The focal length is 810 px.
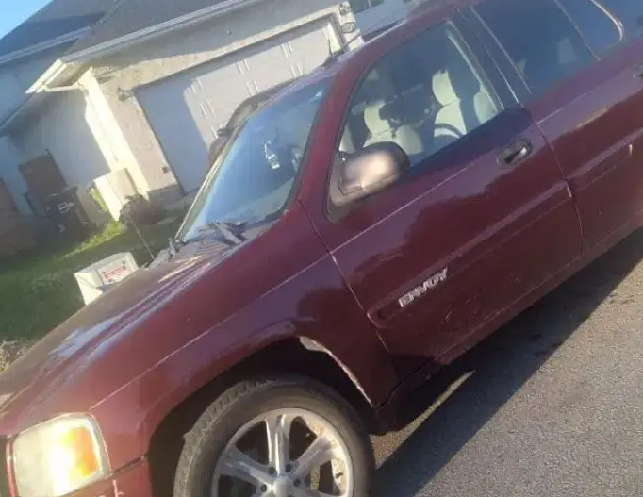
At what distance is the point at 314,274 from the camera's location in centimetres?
334

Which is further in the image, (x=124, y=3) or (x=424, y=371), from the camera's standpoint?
(x=124, y=3)

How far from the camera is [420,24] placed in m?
4.13

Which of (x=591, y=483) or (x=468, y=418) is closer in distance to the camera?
(x=591, y=483)

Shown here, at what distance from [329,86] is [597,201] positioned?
1.51m

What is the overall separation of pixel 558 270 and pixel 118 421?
7.56 ft

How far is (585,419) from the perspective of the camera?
140 inches

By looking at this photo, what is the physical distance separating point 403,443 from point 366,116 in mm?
1609

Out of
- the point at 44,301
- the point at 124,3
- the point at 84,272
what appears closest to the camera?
the point at 84,272

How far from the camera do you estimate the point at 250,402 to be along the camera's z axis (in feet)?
9.98

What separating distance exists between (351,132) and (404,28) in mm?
714

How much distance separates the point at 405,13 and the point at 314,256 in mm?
1810

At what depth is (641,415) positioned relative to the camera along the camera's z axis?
3.43 metres

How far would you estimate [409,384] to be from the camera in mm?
3569

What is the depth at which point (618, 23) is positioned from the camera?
14.8 ft

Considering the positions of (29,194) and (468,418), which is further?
(29,194)

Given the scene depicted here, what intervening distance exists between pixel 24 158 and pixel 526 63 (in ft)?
73.4

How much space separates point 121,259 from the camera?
7.47m

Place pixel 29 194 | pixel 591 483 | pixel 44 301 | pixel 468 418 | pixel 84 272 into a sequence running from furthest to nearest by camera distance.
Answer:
pixel 29 194
pixel 44 301
pixel 84 272
pixel 468 418
pixel 591 483

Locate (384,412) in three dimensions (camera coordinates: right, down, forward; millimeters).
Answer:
(270, 706, 3490)

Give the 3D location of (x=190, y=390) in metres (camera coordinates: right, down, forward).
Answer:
(-0.47, 0.52, 2.97)

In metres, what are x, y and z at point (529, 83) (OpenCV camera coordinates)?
(1.06, -0.84, 4.12)

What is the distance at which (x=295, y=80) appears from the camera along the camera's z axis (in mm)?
4481
